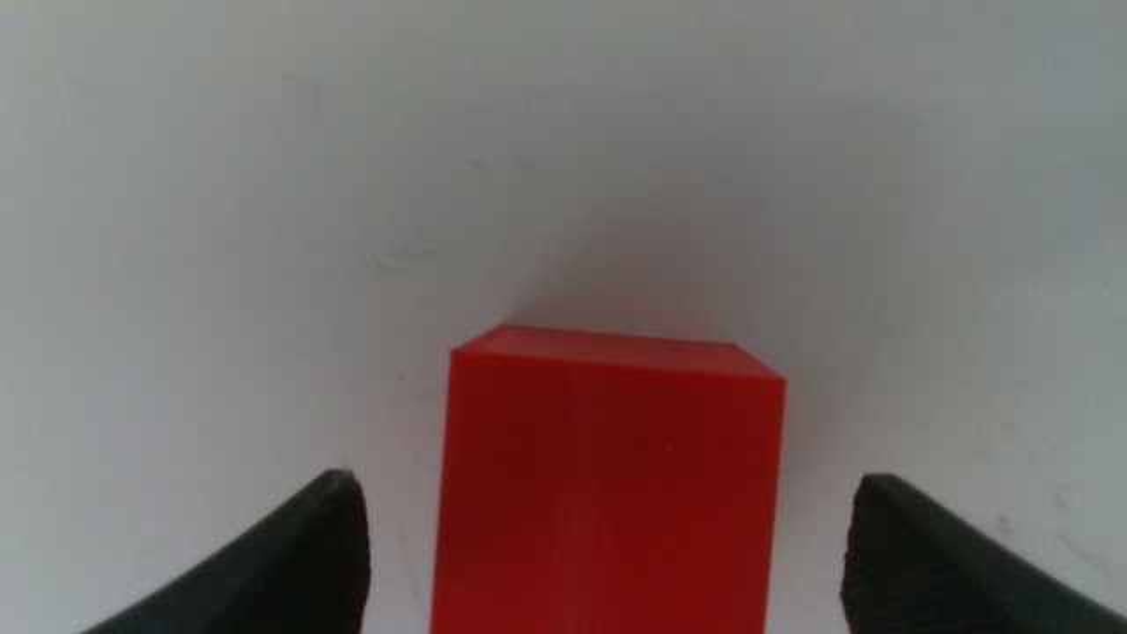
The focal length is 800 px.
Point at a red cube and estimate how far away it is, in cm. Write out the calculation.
Position in the image: (617, 430)
Endpoints: (442, 477), (774, 502)
Apparent size = sqrt((774 - 442)^2 + (502 - 477)^2) = 333 px
Real size: about 5.0 cm
Distance from the camera = focal length * real size / apparent size = 800 * 5.0 / 333 = 12.0 cm
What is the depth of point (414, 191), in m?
0.17
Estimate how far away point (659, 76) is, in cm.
15.9
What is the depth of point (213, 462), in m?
0.18
